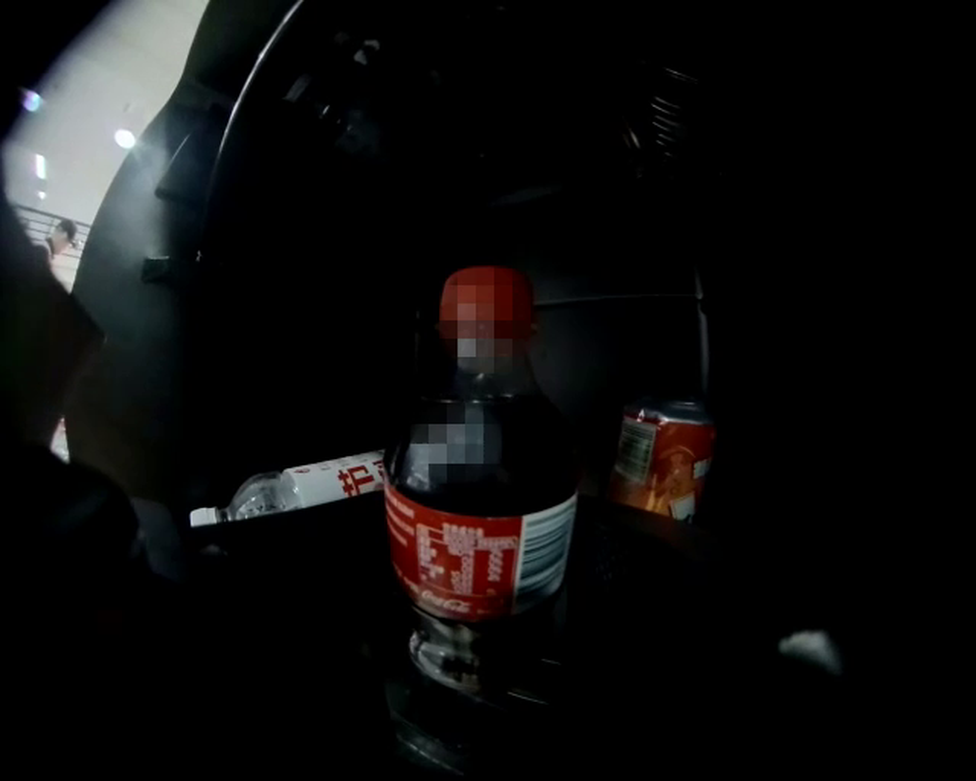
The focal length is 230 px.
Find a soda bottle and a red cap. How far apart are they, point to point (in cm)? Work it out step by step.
Soda bottle: pixel (482, 478), depth ≈ 5.2 cm
Red cap: pixel (485, 302), depth ≈ 6.3 cm
Gap in the image plane ≈ 4.5 cm
Depth gap = 6.3 − 5.2 = 1.1 cm
Straight-line distance = √(gap in the image plane² + depth gap²) = √(4.5² + 1.1²) = 4.6 cm
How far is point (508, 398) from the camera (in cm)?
6.3
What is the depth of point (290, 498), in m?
0.114
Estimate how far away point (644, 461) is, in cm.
11.6
